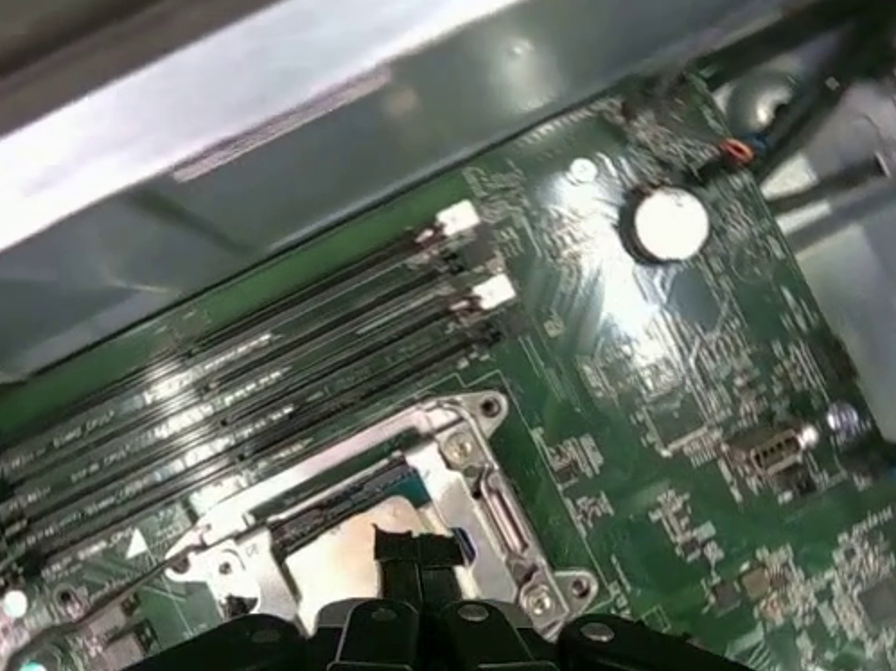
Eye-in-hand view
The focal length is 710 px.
**Question:** For a two-finger grasp, how wide is the round silver coin battery? (in centimetres) Return JSON.
**Answer:** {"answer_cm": 2.3}

**Question:** What distance separates the round silver coin battery from the camera? (in centimetres) Return JSON.
**Answer:** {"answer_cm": 19.5}

**Question:** How far does the camera sit from the pale cpu? (in centimetres) Return JSON.
**Answer:** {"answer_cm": 18.9}

